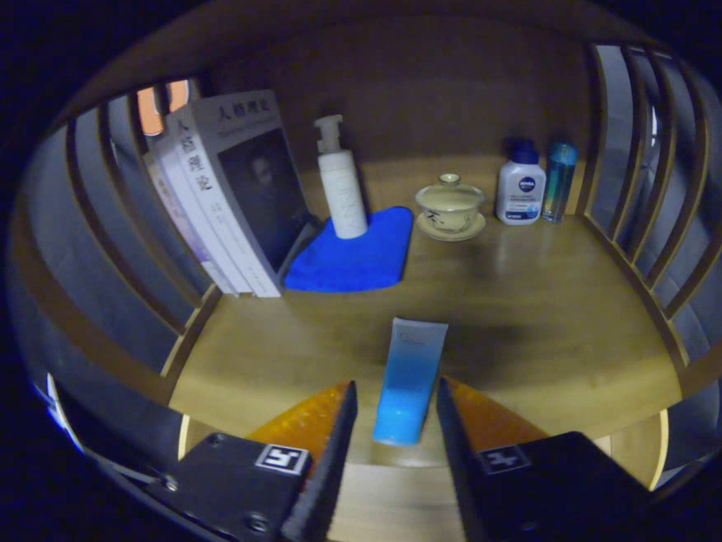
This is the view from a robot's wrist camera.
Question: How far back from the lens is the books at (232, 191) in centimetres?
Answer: 22.4 centimeters

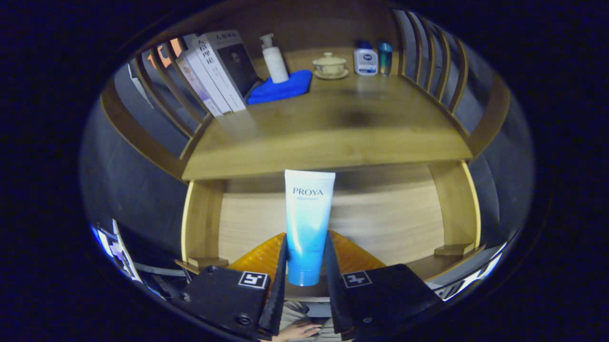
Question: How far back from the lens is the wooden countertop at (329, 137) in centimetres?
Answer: 20.5 centimeters

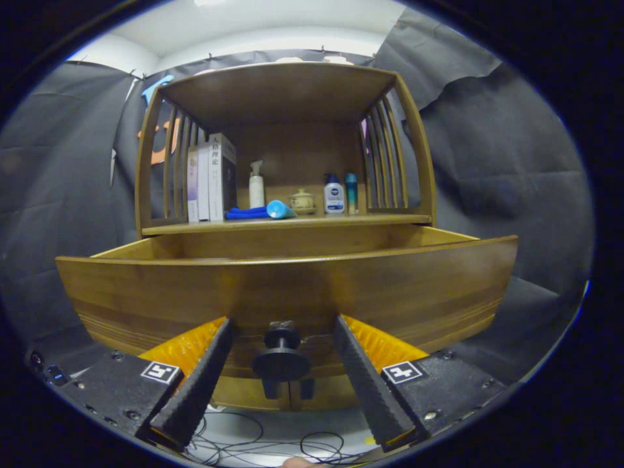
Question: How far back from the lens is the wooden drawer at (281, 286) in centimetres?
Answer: 13.3 centimeters

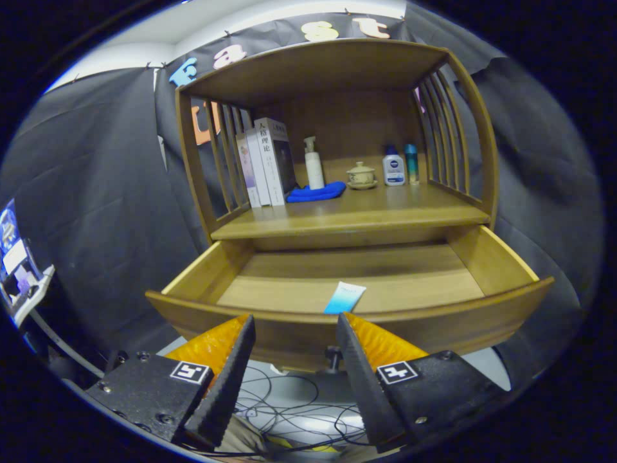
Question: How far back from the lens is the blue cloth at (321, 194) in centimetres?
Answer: 52.4 centimeters

